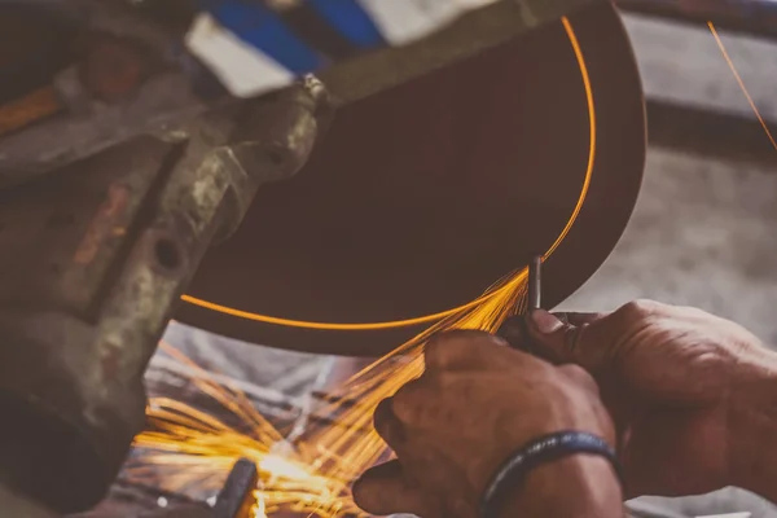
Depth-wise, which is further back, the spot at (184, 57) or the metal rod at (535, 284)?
the metal rod at (535, 284)
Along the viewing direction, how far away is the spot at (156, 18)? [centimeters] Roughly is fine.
approximately 48 cm
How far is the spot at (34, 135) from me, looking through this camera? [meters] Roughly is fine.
approximately 0.50 m
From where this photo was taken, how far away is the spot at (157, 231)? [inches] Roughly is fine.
approximately 20 in
